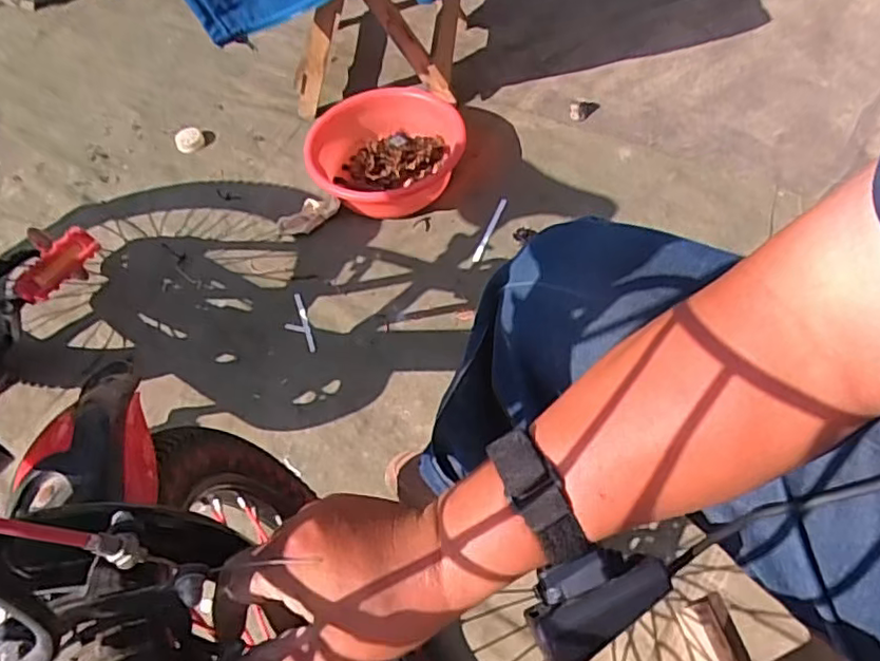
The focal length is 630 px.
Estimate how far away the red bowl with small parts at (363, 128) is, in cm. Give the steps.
Endpoints: (303, 148), (466, 148)
True size ≈ 28.0 cm
Size in the image = 466 - 303 = 163 px
Depth = focal length × true size / size in the image = 630 × 28.0 / 163 = 108.2 cm
